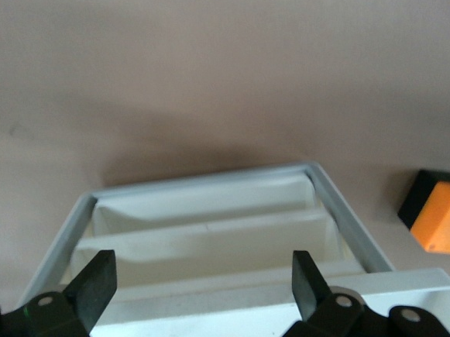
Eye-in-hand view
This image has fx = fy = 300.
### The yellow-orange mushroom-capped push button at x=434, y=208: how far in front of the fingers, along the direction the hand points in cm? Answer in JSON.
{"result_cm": 17.8}

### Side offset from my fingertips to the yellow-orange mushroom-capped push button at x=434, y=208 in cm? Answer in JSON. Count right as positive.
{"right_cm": 25.4}

